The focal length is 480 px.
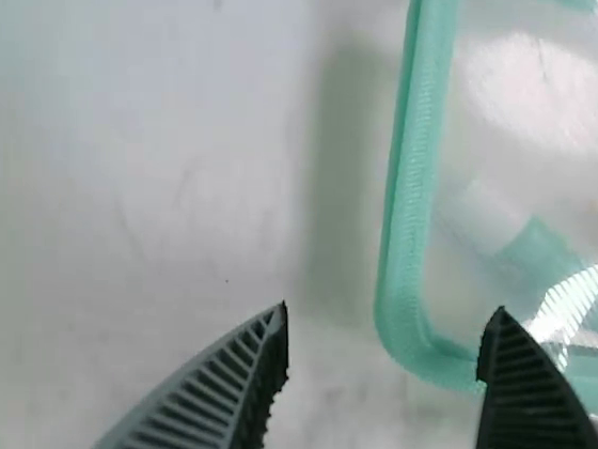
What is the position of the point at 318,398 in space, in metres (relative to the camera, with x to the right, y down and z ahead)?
(0.007, 0.064, 0.177)

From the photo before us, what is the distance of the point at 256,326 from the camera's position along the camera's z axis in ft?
0.395

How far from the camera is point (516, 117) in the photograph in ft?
0.655

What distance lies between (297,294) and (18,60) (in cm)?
15.0

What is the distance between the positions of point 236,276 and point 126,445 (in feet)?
0.336

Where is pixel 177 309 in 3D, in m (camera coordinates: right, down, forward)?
(-0.046, 0.032, 0.184)

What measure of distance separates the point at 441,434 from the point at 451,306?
0.047m

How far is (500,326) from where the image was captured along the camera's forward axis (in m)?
0.113

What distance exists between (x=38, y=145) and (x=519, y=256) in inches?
7.70

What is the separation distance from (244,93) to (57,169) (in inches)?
3.15

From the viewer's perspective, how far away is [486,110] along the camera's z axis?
7.88 inches

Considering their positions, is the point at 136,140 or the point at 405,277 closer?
the point at 405,277

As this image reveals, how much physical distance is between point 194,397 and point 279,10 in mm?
169

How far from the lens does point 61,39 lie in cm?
20.6

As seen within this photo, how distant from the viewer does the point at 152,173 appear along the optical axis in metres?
0.195

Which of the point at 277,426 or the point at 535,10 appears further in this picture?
the point at 535,10

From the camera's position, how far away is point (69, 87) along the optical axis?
20.2 cm

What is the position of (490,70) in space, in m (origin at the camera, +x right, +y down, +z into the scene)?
(0.082, -0.066, 0.204)

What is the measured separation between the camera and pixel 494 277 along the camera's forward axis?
0.186 meters

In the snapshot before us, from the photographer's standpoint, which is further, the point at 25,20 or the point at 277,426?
the point at 25,20

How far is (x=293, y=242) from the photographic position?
0.189m
